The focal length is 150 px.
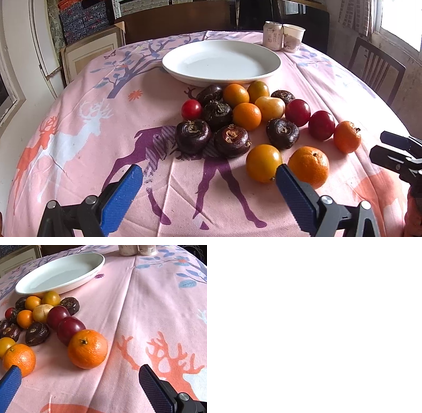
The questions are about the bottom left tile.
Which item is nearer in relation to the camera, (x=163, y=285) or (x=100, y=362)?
(x=100, y=362)

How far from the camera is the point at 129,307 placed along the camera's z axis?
0.759 feet

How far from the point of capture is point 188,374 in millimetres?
132

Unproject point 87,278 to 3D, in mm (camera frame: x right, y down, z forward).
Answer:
(-32, -106, 295)

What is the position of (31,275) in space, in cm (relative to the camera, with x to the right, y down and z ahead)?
(-22.9, -17.5, 40.6)

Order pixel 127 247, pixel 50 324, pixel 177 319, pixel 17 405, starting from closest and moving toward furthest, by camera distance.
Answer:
pixel 17 405 → pixel 177 319 → pixel 50 324 → pixel 127 247

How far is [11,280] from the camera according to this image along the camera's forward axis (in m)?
0.532

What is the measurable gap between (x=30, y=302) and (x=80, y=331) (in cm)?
16.0

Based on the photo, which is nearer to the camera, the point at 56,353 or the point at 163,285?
the point at 56,353

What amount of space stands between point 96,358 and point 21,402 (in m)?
0.105

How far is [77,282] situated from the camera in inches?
11.17

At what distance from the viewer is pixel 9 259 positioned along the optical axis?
115.9cm

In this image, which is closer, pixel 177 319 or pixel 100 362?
pixel 100 362

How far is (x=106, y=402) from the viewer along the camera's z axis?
129mm

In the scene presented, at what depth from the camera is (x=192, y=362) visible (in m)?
0.139

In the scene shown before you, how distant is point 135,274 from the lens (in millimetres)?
311

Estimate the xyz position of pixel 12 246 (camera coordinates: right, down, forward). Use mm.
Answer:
(-968, -922, 1185)

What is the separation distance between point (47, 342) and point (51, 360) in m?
0.037

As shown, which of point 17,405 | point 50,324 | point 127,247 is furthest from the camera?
point 127,247

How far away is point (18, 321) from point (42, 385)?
13.9 cm

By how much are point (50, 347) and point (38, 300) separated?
0.118 meters

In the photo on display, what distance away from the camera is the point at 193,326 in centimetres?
17.3

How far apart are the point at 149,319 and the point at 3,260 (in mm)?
1652
